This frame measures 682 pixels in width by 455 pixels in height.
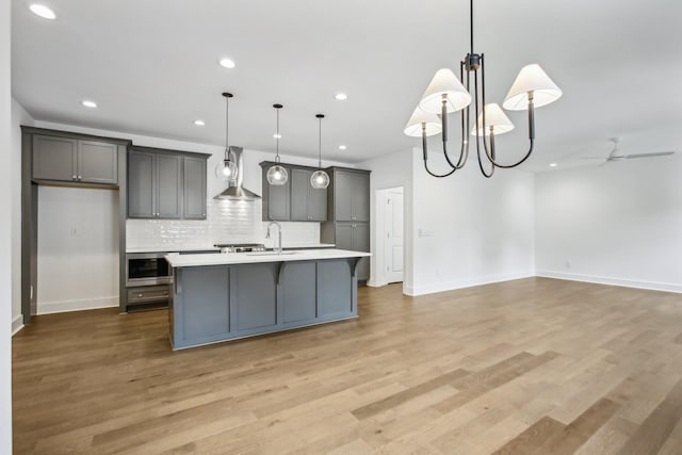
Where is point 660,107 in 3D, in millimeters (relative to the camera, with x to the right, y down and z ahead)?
(3780, -1426, 3641)

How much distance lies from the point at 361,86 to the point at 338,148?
2.54 meters

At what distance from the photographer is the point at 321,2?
6.55 feet

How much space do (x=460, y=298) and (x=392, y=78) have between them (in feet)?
12.6

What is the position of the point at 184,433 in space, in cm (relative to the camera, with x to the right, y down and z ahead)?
(-94, 124, 185)

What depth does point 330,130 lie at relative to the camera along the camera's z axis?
15.2 feet

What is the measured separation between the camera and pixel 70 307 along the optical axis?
14.7 feet

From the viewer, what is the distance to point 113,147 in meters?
4.38

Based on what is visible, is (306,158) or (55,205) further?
(306,158)

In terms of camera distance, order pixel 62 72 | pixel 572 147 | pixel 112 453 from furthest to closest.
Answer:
pixel 572 147
pixel 62 72
pixel 112 453

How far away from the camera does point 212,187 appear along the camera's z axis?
5398 millimetres

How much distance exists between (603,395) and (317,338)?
8.23 ft

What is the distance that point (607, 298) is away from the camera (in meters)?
5.29

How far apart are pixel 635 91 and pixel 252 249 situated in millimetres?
5372

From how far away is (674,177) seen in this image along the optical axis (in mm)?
5812

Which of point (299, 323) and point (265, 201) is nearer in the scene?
point (299, 323)

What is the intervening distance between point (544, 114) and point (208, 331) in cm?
479

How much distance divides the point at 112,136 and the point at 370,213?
4.64 meters

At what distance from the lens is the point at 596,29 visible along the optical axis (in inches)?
87.4

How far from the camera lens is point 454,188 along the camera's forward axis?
6188 mm

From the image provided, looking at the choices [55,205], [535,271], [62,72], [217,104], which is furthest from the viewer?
[535,271]

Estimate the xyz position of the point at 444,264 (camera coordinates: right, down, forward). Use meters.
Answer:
(2.04, 0.73, 6.05)
